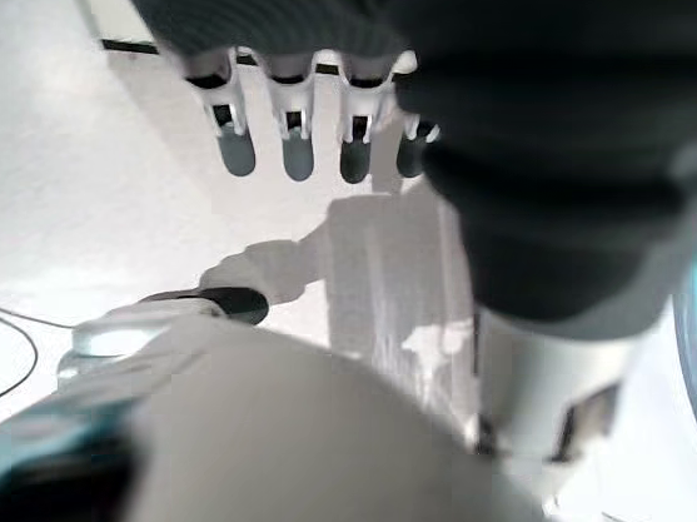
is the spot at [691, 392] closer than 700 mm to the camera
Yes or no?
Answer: Yes.
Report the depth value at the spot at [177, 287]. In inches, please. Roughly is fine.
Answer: ~23 in.
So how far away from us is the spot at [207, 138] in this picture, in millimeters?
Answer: ~664 mm.
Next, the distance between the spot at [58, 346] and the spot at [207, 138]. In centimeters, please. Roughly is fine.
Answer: ~39 cm.
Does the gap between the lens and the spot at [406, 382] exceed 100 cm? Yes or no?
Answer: No.
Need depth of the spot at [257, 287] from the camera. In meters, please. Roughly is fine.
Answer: ~0.63 m.
